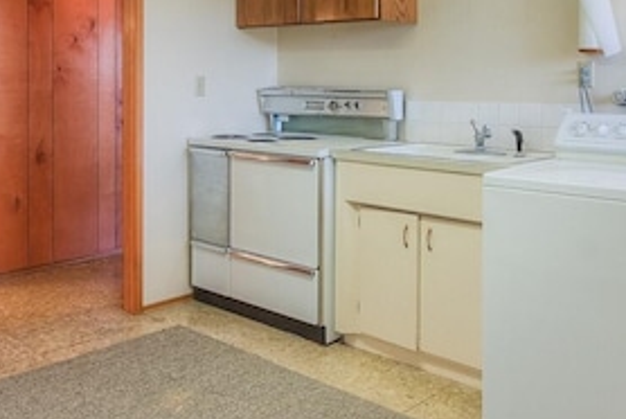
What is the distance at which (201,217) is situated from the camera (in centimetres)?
389

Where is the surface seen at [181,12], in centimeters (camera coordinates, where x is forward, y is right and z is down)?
(379, -73, -110)

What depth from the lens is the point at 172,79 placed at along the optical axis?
380 cm

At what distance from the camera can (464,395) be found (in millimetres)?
2877

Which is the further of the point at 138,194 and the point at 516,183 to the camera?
the point at 138,194

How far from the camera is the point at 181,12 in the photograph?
3.79m

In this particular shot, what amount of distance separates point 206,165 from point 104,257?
155cm

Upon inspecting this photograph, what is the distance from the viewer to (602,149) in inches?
103

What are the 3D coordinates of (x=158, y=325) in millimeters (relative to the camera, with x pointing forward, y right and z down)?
(3657, -778, 567)

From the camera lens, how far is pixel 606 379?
216cm

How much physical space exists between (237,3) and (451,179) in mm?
1919

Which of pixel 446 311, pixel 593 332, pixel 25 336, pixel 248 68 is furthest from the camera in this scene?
pixel 248 68

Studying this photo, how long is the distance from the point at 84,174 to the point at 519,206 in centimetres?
337

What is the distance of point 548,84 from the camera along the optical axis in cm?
309

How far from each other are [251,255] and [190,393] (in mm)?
920

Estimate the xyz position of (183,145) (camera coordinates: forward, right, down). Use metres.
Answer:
(3.92, -0.72, -0.37)

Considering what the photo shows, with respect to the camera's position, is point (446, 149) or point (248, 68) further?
point (248, 68)

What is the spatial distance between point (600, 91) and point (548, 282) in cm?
112

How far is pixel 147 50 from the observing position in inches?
144

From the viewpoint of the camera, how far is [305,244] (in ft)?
11.1

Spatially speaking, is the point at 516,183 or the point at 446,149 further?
the point at 446,149

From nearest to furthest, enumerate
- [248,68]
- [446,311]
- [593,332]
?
[593,332]
[446,311]
[248,68]

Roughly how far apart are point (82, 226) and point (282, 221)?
199cm
